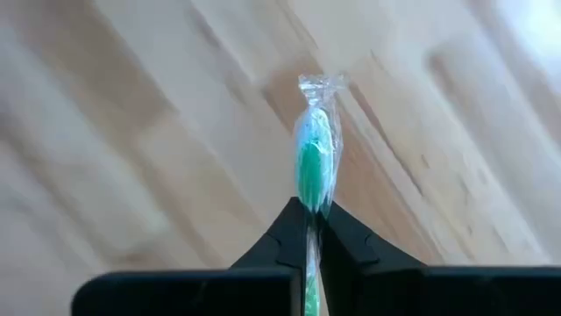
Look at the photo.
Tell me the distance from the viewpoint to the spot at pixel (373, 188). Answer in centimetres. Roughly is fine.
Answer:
16cm
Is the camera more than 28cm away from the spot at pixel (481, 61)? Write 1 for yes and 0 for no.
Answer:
0
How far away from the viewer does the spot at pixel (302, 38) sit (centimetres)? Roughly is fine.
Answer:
15cm
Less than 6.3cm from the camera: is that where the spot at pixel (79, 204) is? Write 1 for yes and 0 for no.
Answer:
0
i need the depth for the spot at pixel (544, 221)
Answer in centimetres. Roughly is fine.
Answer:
17cm
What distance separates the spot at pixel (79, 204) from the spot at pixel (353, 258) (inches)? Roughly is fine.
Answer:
6in
